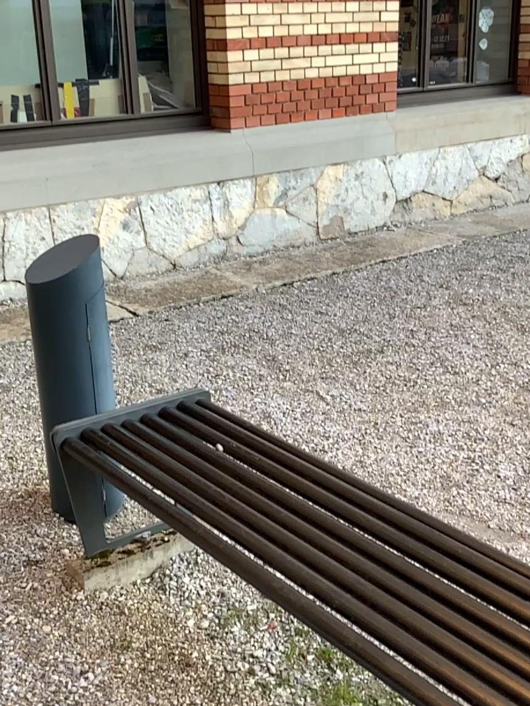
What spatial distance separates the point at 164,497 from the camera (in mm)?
2470

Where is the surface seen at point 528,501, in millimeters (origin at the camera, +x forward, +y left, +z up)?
(3419, -939, -531)

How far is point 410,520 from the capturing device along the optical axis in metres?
2.31

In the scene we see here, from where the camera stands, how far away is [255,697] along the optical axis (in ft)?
8.04

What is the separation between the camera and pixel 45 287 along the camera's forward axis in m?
3.06

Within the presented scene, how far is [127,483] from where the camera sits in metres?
2.56

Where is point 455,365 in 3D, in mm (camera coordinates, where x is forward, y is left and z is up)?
(4704, -933, -61)

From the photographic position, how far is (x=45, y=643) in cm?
267

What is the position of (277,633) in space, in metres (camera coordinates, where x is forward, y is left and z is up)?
(2.71, -0.04, -0.79)

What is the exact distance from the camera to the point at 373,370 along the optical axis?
184 inches

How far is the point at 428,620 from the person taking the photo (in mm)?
1924

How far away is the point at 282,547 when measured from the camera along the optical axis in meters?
2.21
